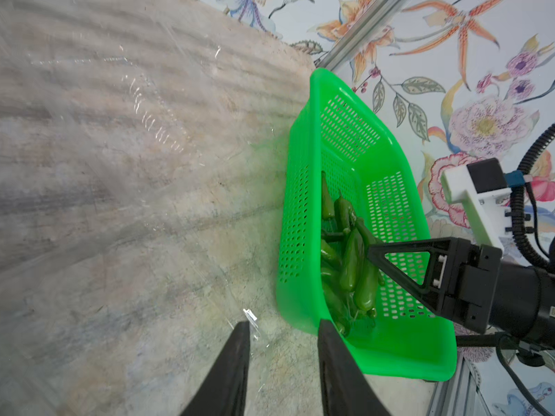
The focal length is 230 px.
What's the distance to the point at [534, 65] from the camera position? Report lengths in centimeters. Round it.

About 38 centimeters

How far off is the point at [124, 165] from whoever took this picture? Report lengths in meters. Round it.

About 0.22 meters

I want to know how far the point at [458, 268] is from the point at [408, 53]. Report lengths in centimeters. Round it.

About 51 centimeters

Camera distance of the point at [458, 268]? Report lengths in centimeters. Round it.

About 20 centimeters

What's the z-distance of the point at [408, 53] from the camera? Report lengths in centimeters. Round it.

About 51 centimeters

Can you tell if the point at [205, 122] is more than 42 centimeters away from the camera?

No

